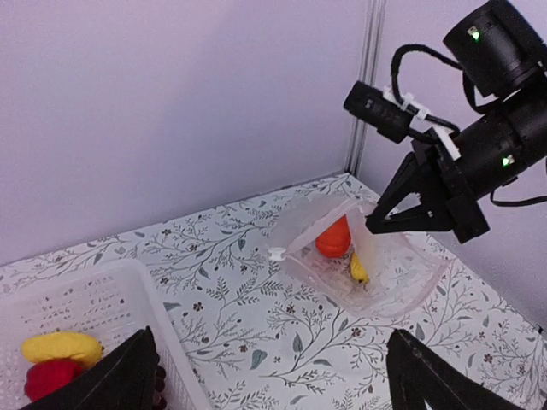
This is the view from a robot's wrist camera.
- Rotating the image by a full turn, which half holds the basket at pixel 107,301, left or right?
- Left
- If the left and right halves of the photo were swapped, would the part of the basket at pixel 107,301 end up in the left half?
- No
